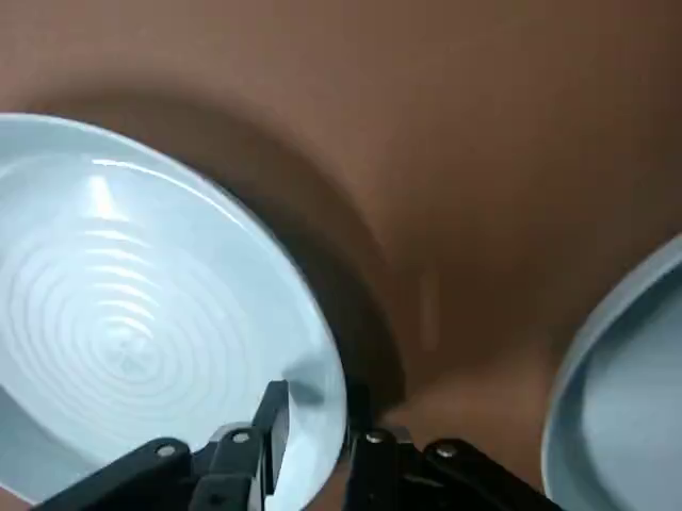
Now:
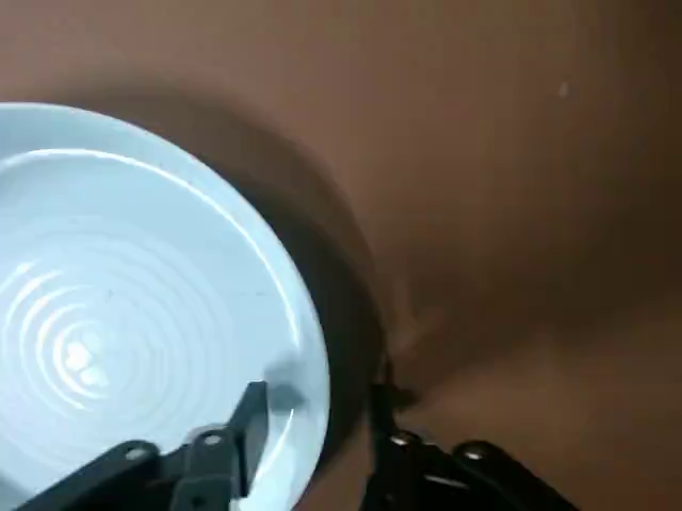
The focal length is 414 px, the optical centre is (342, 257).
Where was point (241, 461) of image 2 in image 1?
on the gripper
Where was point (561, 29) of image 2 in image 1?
out of view
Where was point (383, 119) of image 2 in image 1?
out of view
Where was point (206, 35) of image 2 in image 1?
out of view
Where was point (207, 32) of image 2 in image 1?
out of view
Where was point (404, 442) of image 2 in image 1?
on the gripper
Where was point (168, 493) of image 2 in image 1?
on the gripper
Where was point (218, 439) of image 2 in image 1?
on the gripper
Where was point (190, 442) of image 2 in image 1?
on the gripper
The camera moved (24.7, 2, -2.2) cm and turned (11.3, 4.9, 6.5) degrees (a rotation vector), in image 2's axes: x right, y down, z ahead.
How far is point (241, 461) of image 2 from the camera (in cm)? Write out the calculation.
In image 1: it moves with the camera, so can't triangulate
Estimated depth: about 11.3 cm
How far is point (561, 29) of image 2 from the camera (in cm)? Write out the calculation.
In image 1: out of view, so can't triangulate
Estimated depth: about 13.0 cm
